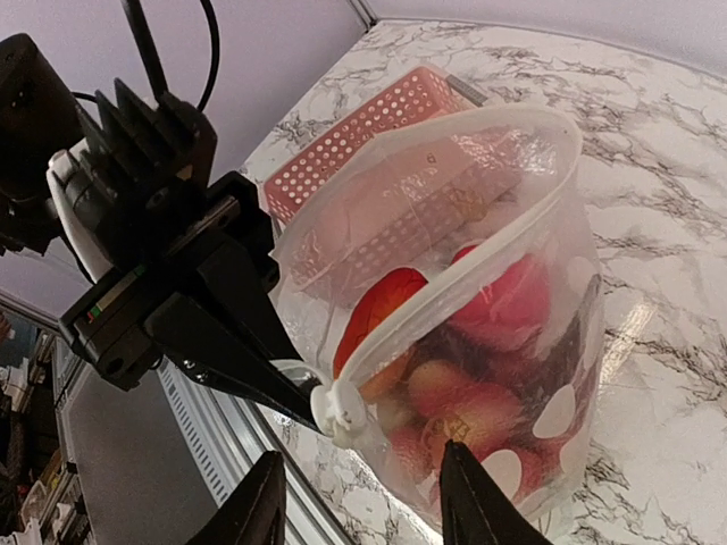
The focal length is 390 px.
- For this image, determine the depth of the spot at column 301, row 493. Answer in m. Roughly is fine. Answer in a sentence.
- Measured from the camera, the spot at column 301, row 493 is 0.38 m away.
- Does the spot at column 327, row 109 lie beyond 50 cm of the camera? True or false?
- true
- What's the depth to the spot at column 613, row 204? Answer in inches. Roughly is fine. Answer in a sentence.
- In camera coordinates, the spot at column 613, row 204 has a depth of 14 in.
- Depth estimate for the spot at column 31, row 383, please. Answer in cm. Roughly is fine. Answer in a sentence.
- The spot at column 31, row 383 has a depth from the camera of 100 cm.
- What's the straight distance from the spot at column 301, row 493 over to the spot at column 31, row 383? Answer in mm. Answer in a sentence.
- The distance from the spot at column 301, row 493 to the spot at column 31, row 383 is 1235 mm.
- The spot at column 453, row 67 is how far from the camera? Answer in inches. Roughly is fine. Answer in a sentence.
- From where the picture was taken, the spot at column 453, row 67 is about 22 in away.
